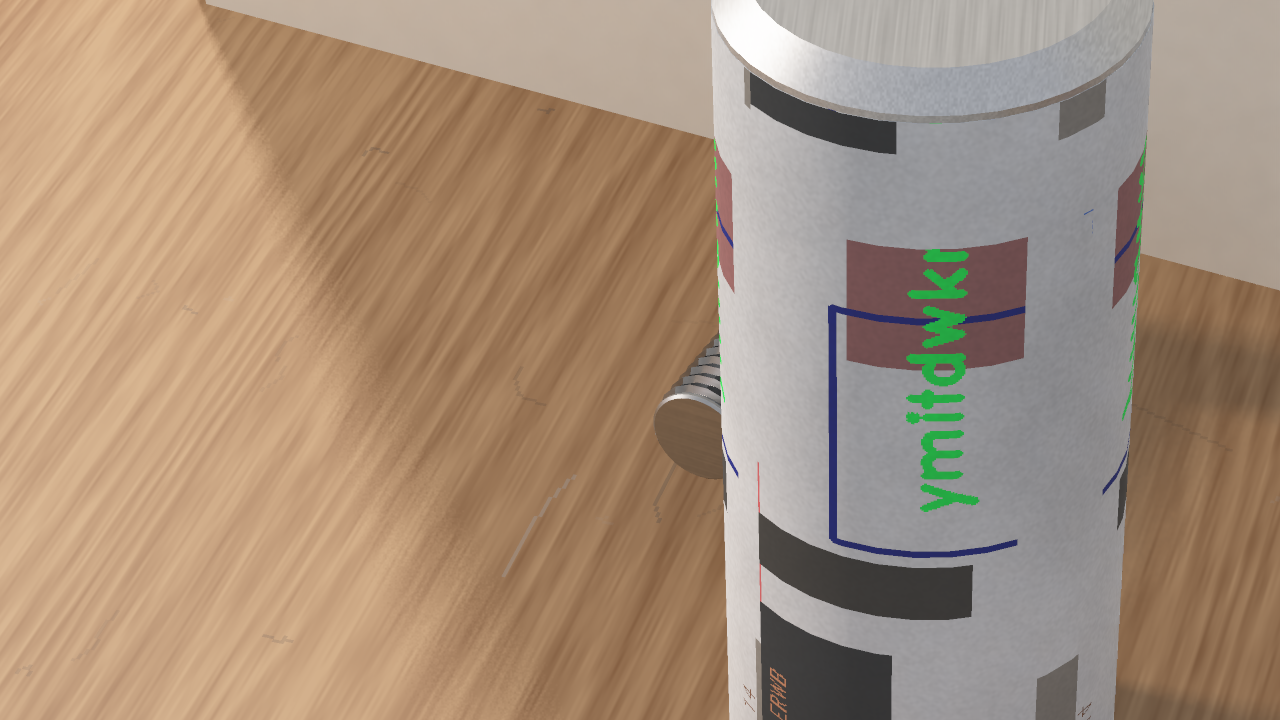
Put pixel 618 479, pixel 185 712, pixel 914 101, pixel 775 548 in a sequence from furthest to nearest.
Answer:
pixel 618 479 > pixel 185 712 > pixel 775 548 > pixel 914 101

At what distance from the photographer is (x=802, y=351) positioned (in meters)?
0.474

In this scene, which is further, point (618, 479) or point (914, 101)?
point (618, 479)

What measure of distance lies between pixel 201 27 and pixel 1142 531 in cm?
21.4

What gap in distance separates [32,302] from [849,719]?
193 millimetres

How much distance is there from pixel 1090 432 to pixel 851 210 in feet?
0.165

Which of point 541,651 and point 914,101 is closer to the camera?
point 914,101

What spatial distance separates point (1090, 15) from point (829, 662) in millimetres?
97

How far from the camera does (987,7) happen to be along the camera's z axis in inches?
17.96

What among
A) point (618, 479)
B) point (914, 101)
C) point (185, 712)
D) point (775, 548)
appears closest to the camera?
point (914, 101)

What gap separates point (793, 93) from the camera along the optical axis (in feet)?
1.482

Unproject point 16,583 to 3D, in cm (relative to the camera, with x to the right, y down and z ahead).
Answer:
(-9.4, 3.4, 58.5)

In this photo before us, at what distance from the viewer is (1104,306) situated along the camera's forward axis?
1.558 ft

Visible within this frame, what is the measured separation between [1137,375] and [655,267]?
8.3 centimetres

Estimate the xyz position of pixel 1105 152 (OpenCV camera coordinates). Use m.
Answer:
(0.055, -0.025, 0.460)

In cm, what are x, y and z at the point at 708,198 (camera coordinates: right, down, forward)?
(1.2, -2.7, 65.8)

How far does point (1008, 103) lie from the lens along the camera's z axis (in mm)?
447

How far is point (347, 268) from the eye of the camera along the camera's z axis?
25.42 inches

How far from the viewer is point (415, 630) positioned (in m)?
0.574

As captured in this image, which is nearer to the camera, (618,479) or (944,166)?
(944,166)

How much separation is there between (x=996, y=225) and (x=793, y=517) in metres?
0.055

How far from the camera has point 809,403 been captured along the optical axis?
0.478 metres

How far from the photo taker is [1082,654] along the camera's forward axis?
0.509m
